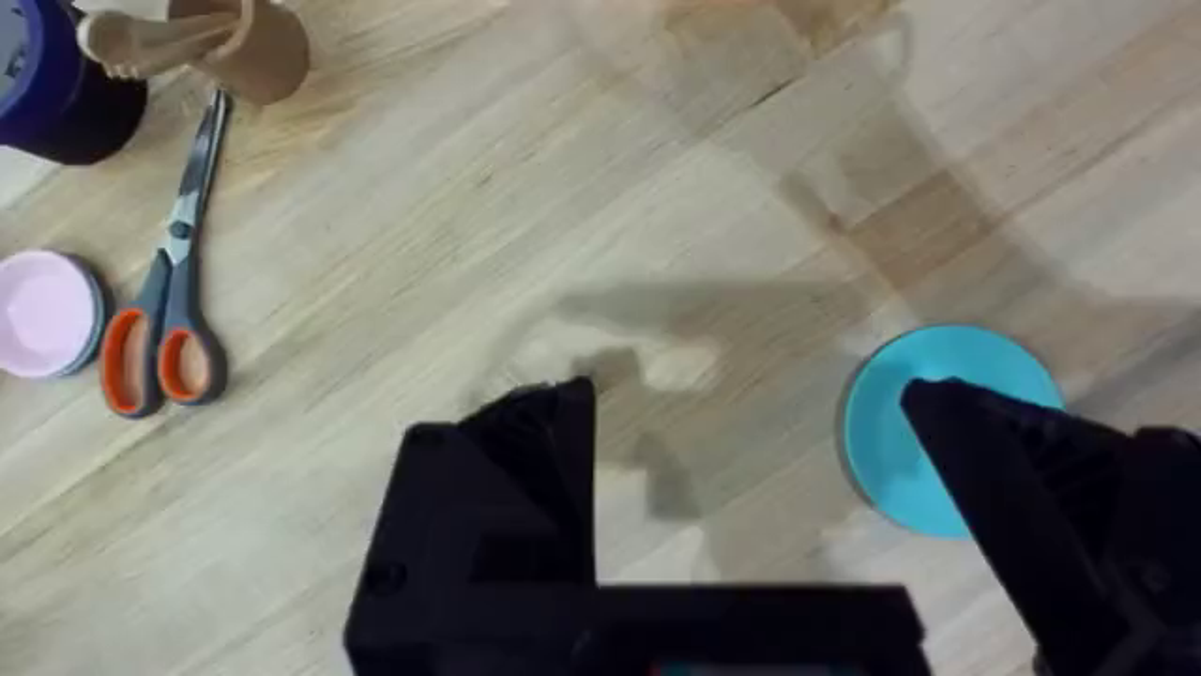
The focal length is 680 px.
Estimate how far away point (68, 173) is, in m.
0.447
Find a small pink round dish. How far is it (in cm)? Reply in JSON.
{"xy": [51, 301], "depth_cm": 43.2}
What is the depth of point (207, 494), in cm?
42.6
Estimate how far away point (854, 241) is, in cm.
38.8
